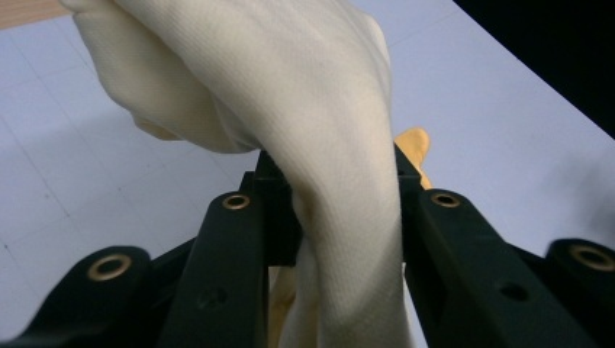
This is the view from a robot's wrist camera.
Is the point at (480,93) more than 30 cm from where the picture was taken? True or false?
true
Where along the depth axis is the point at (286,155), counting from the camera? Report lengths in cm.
Somewhere near 7.0 cm.
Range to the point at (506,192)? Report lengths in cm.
Its depth is about 29.5 cm.
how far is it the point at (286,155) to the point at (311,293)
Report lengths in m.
They're about 0.038 m apart.
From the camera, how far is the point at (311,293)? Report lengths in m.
Looks like 0.083 m.
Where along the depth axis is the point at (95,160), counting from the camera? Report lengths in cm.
The camera is 19.9 cm from the point at (95,160).
